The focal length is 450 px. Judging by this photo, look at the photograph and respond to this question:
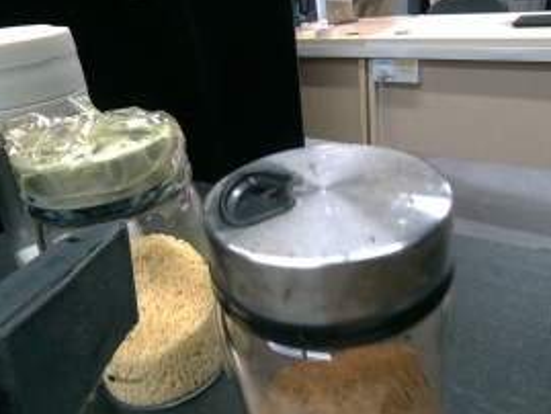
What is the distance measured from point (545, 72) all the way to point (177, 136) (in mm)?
1439

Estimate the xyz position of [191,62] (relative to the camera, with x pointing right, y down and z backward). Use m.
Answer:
(-0.263, -0.457, -1.426)

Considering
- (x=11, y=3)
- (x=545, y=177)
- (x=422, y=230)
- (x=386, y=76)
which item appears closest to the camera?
(x=422, y=230)

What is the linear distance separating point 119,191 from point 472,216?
188.6 centimetres

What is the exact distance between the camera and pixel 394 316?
0.082 meters

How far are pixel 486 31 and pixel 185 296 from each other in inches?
61.81

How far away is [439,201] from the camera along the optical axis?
8.7 centimetres

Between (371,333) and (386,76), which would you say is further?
(386,76)

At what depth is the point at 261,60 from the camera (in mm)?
1378

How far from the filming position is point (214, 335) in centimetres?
18.5

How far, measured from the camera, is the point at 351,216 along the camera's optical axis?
0.087 meters

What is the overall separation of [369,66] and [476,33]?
1.197ft

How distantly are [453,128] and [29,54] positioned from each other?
5.013ft

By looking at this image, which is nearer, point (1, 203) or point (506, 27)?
point (1, 203)

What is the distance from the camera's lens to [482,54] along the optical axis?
1338 mm

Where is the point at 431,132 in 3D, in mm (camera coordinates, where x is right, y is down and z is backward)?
(563, -270, -1578)

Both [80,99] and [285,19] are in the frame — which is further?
[285,19]

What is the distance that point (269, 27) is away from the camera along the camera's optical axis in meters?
1.324

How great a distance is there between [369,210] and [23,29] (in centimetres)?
20.1

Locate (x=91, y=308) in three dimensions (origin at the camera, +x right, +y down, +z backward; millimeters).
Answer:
(-32, 18, -80)

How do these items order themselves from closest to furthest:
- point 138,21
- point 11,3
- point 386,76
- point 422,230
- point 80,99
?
point 422,230, point 80,99, point 11,3, point 138,21, point 386,76

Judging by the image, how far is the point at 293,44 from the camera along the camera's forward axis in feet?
4.361

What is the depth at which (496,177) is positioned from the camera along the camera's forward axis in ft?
6.795
